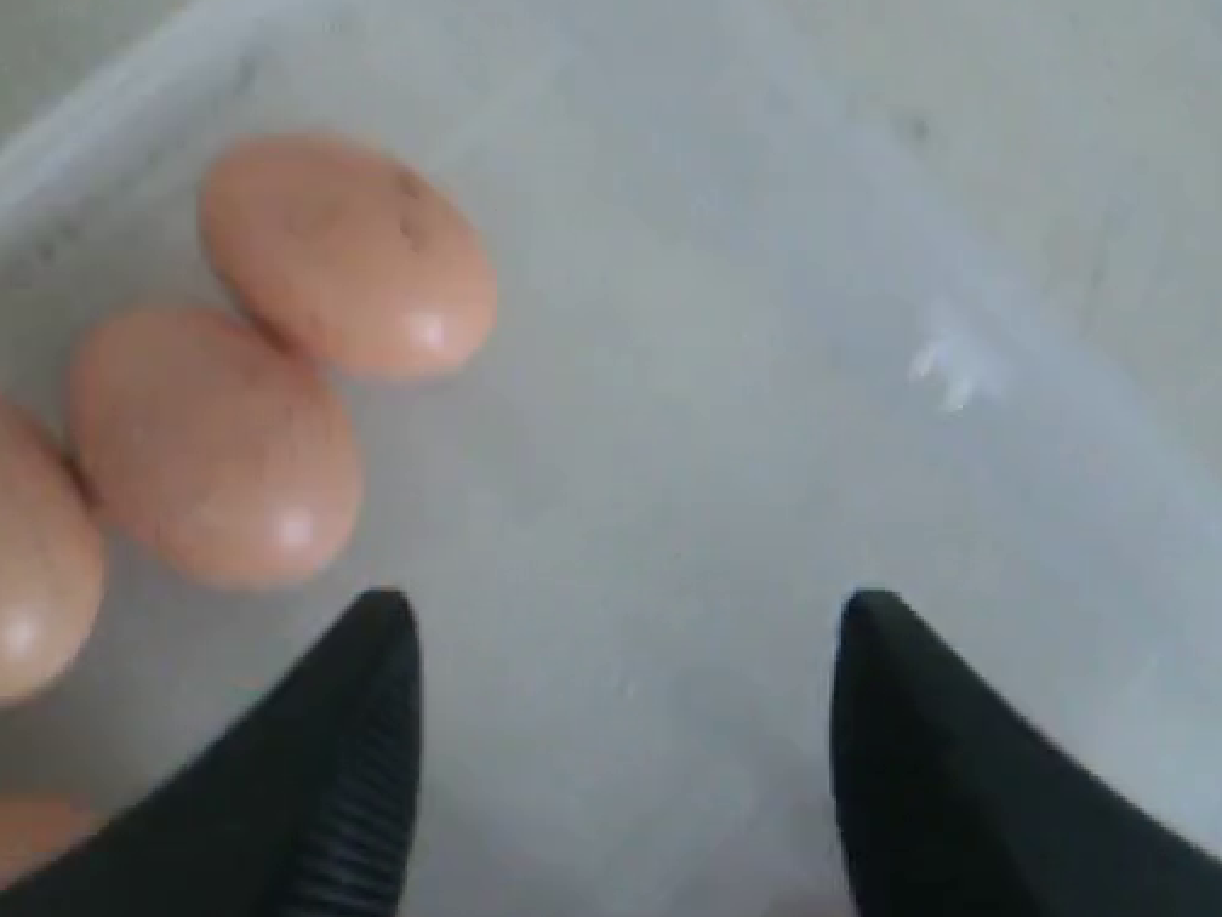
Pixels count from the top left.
**Question:** Verify: width of the brown egg near (x=338, y=246) > 1 inch? Yes or no?
**Answer:** yes

**Question:** What distance separates the brown egg near (x=338, y=246) from the camera?
**Answer:** Depth: 8.2 inches.

